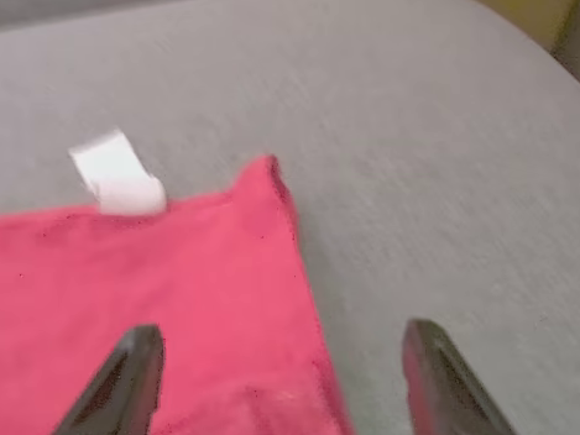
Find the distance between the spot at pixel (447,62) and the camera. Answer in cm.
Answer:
about 34.4 cm
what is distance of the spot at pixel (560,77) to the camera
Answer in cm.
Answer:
about 35.8 cm
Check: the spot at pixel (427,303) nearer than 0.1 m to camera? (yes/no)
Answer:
no
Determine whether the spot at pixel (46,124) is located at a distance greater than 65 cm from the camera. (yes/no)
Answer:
no
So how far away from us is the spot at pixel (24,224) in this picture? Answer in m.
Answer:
about 0.234 m
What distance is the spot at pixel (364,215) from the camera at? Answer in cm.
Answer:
about 25.5 cm
